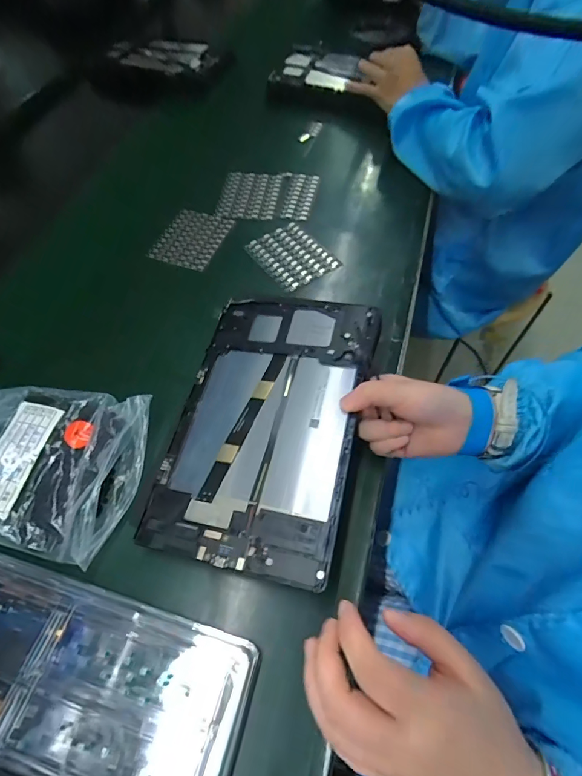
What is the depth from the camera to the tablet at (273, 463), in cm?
33.0
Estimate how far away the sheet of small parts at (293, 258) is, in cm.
49.9
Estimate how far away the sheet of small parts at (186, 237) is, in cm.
51.1
